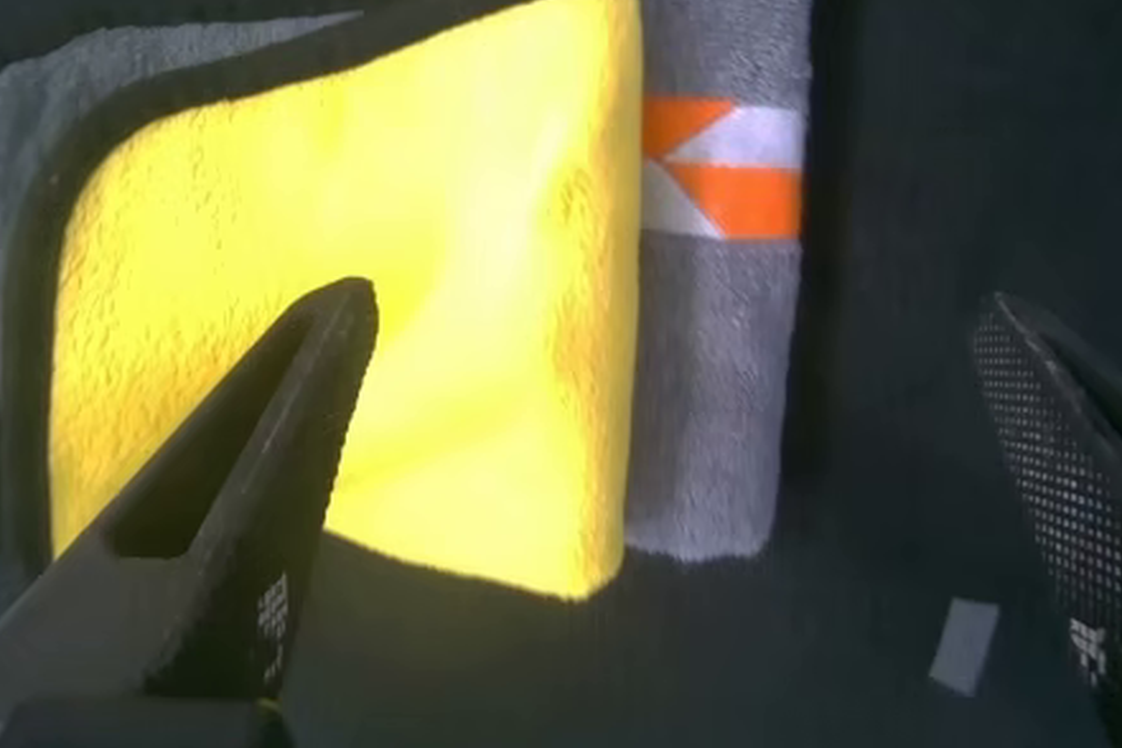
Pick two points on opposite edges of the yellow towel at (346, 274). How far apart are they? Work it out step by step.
Actual size ≈ 12.4 cm
Edge pixels: (62, 258), (634, 292)
Size in the image = √((634 − 62)² + (292 − 258)²) = 573 px
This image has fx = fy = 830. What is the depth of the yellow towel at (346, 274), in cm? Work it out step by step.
Depth = focal length × actual size ÷ size in the image = 830 × 12.4 ÷ 573 = 18.0 cm
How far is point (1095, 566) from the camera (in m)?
0.09
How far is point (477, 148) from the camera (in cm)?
17.8
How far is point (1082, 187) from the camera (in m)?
0.21
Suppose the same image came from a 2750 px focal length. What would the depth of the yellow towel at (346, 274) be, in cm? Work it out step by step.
Depth = focal length × actual size ÷ size in the image = 2750 × 12.4 ÷ 573 = 59.5 cm
